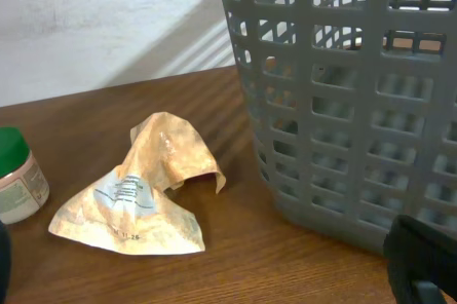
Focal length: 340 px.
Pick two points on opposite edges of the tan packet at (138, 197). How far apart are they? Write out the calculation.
Actual span ≈ 13.6 cm
Edge pixels: (122, 252), (165, 113)
Apparent span = √((165 − 122)² + (252 − 113)²) = 145 px
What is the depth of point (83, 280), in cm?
28.2
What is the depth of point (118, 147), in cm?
44.7
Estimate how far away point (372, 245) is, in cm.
26.6
